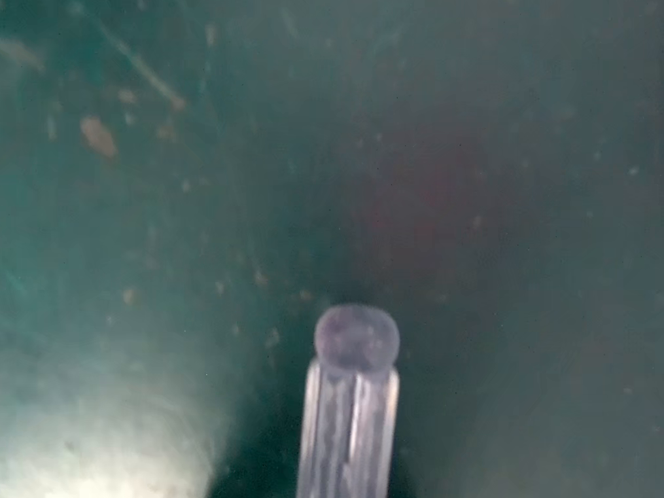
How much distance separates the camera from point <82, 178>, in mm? approximately 90 millimetres
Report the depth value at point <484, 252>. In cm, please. approximately 10.0 centimetres
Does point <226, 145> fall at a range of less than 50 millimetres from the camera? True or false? false
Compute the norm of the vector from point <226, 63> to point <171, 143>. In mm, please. approximately 19 millimetres
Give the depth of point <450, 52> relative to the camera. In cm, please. approximately 9.9 centimetres
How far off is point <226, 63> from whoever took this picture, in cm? approximately 9.4 centimetres
